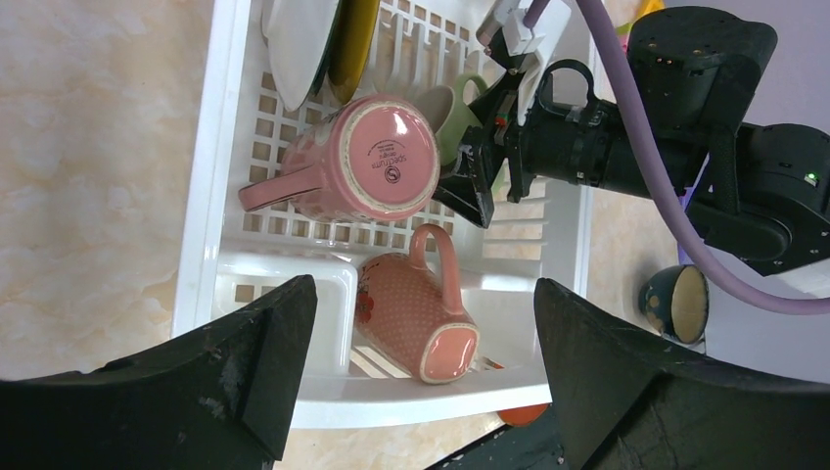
Which side edge of the image is the pink mug at (x=413, y=320) not nearer to than the pink handle at (x=275, y=190), right or left? left
If the gripper ignored the item closer to the image's bottom edge, which of the pink handle at (x=275, y=190) or the pink mug at (x=413, y=320) would it pick? the pink handle
If I'm facing the camera, should I look to my left or right of the pink mug at (x=413, y=320) to find the pink handle at (x=275, y=190)? right
